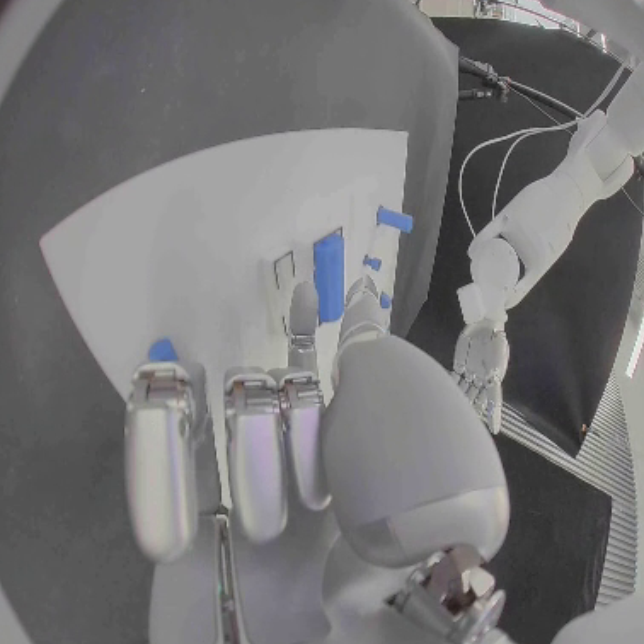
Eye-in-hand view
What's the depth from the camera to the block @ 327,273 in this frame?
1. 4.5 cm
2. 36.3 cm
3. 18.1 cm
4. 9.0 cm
3
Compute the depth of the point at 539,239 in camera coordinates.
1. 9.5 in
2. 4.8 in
1
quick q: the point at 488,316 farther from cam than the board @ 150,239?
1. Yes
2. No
1
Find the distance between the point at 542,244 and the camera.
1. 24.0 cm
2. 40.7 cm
1
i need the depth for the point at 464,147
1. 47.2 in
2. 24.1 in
2
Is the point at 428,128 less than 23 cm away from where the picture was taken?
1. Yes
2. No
2
